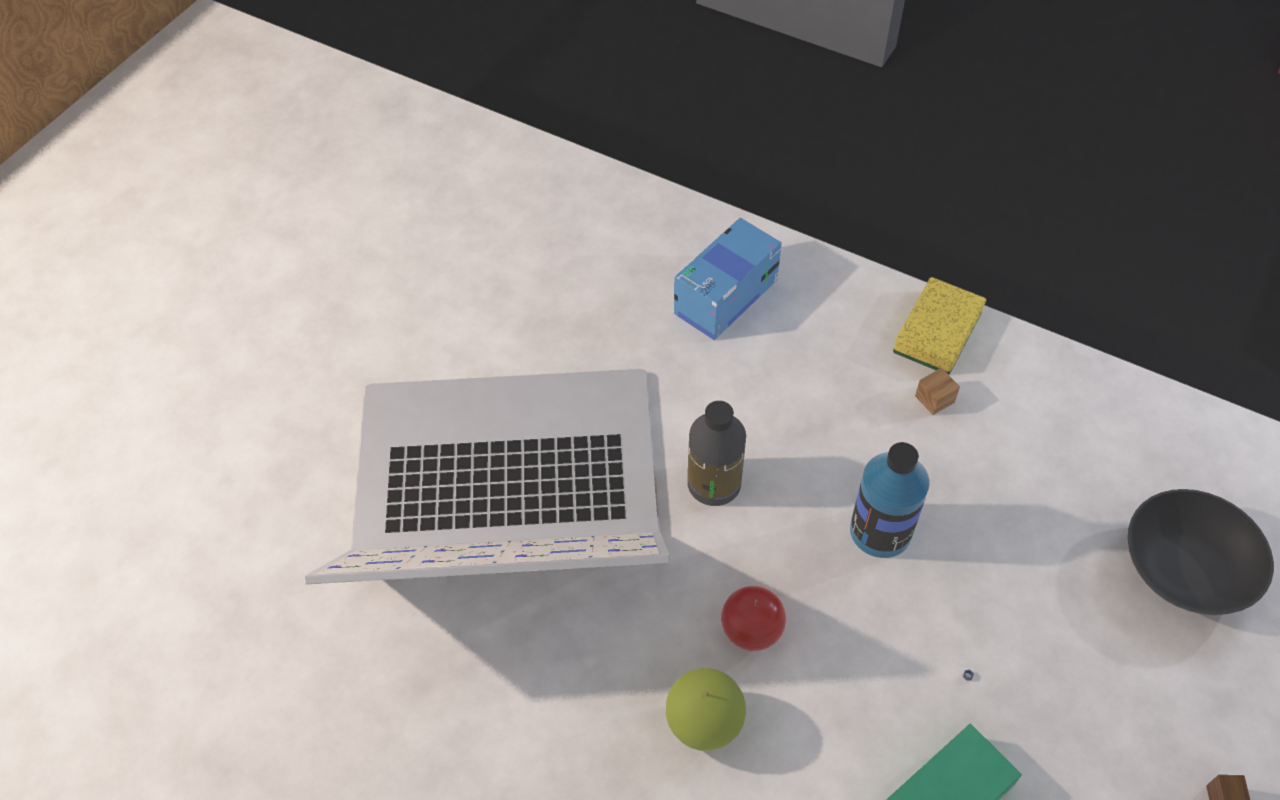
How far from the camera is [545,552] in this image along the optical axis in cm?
122.0

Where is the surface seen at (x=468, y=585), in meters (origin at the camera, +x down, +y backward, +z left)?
(0.199, -1.339, 0.184)

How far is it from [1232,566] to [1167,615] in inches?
3.78

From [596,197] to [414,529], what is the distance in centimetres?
54.3

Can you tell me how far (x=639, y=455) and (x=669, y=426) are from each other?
0.060 meters

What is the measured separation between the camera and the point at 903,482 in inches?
49.34

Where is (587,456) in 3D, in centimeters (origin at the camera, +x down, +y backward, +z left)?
(6.4, -141.5, 6.0)

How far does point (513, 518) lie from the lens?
137.0cm

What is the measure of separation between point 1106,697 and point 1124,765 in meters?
0.069

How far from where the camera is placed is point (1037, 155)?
2.585m

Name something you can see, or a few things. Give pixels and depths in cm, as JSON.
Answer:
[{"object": "block", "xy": [937, 391], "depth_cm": 143.7}, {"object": "bowl", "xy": [1200, 552], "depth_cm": 134.7}]

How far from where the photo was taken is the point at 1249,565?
1.322m

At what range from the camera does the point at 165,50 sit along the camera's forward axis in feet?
6.058

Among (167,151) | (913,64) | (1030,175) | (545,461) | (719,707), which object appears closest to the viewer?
(719,707)

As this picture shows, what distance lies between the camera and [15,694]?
50.18 inches

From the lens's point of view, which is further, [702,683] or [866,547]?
[866,547]

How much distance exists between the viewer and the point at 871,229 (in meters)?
2.473

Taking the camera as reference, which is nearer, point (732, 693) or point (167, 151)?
point (732, 693)
